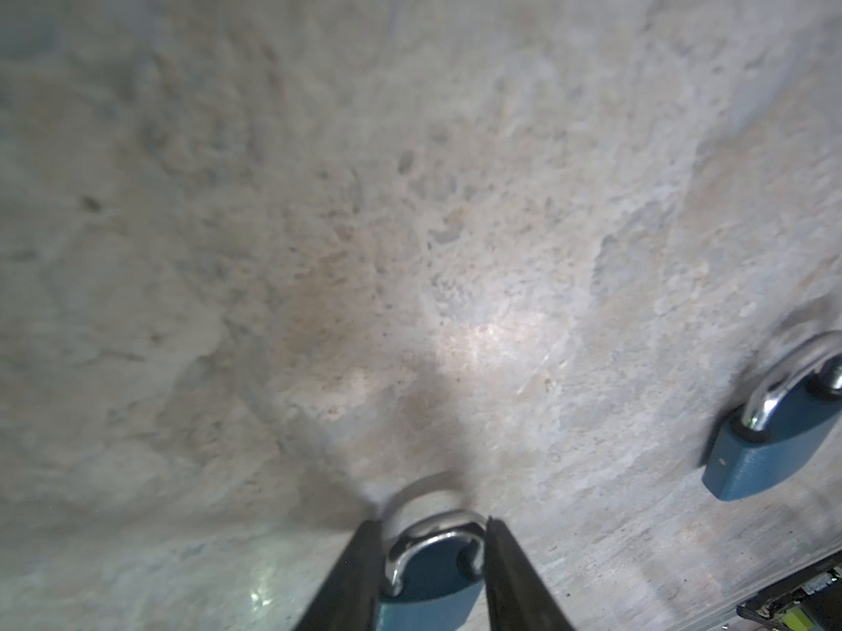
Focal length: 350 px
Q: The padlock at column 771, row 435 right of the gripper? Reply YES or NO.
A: YES
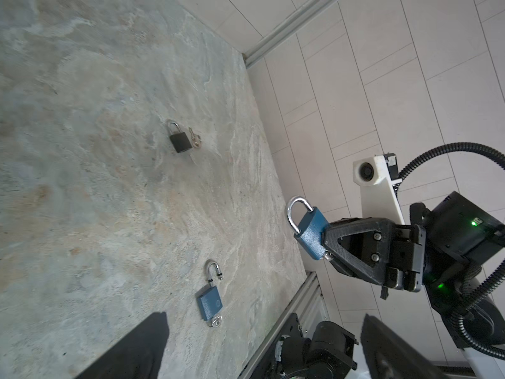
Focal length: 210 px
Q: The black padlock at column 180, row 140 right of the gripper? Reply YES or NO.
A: NO
